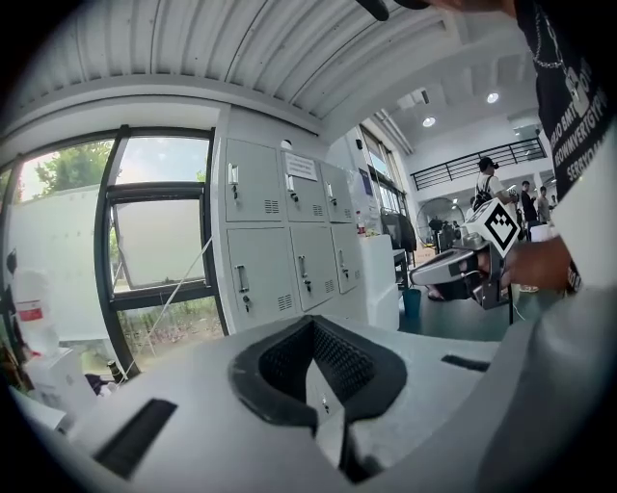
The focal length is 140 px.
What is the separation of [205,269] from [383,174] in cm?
470.7

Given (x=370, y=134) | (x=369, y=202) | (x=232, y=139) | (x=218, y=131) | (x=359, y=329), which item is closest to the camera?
(x=359, y=329)

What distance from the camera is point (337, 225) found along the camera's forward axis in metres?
0.950

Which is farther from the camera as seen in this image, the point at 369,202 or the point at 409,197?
the point at 409,197

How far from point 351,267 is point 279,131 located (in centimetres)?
156.2

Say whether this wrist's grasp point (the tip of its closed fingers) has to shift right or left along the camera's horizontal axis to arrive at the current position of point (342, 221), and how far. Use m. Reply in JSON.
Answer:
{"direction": "right", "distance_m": 0.217}

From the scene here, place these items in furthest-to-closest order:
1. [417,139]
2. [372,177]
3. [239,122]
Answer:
[417,139], [372,177], [239,122]

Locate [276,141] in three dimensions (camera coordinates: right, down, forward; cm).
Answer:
(-34.9, -106.8, 129.2)

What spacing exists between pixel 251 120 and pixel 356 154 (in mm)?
1880

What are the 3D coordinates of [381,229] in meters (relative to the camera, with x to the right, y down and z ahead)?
(1.246, -0.266, 2.401)

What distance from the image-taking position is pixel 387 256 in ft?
4.163

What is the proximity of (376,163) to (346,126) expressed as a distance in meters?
2.982

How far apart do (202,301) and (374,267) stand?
1.451m

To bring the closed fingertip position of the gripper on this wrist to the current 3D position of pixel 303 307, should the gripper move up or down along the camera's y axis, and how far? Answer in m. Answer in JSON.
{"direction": "down", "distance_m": 0.265}

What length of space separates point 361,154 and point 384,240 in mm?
2081

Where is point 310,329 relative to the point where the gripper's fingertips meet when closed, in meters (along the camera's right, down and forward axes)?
(-0.007, 0.009, -0.012)

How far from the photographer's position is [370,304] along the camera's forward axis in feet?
3.430

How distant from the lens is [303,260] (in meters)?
0.737

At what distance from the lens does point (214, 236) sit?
765 millimetres

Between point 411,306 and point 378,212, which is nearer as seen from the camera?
point 411,306

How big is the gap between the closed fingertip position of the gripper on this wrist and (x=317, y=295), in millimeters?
695

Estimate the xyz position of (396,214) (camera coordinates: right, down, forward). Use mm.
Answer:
(1591, -563, 2426)

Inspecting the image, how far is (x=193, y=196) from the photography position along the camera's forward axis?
3.401 ft

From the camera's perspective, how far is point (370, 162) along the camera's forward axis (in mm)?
3416

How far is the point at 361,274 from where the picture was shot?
1.054m

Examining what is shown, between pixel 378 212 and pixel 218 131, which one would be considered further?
pixel 378 212

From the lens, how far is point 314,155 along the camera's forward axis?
162.5 centimetres
